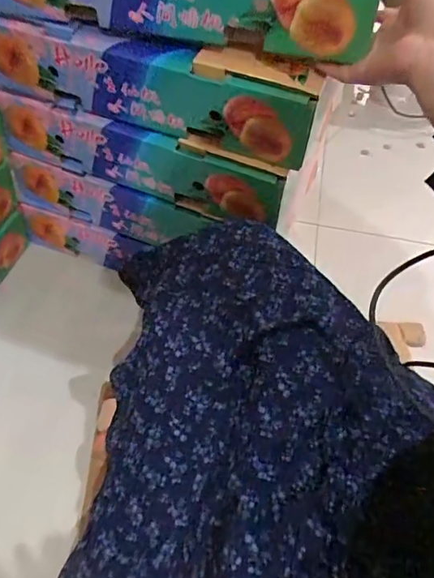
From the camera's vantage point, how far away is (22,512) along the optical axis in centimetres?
63.0

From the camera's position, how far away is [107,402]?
578 mm

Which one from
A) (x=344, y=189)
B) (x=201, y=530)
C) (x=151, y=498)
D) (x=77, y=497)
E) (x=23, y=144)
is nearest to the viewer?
(x=201, y=530)

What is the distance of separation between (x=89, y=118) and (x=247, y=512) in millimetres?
455

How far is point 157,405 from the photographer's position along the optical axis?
47.0 cm

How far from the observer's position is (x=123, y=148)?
597 mm

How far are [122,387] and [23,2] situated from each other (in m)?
0.416

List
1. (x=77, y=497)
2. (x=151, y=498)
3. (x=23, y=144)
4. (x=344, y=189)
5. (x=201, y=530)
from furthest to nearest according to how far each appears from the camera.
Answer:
(x=344, y=189), (x=23, y=144), (x=77, y=497), (x=151, y=498), (x=201, y=530)

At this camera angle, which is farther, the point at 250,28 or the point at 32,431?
the point at 32,431

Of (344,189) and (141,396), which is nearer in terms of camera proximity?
(141,396)

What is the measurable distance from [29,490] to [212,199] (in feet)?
1.423

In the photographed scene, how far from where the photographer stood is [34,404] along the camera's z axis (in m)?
0.685

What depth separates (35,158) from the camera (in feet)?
2.216

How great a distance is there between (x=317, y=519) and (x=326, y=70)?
0.385 metres

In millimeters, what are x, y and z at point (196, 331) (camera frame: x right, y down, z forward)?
(-19, 38, 463)

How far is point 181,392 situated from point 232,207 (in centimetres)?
23.8

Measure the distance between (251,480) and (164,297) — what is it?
19.0 cm

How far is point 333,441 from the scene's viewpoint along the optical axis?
0.408 m

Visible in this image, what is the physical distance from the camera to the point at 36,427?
0.675 meters

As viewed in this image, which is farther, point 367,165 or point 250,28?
point 367,165

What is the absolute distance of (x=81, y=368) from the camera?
0.695 metres

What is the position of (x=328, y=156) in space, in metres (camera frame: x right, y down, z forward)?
(0.223, -0.267, 1.003)

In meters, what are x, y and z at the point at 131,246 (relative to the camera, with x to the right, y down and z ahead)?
(-0.128, -0.065, 0.745)
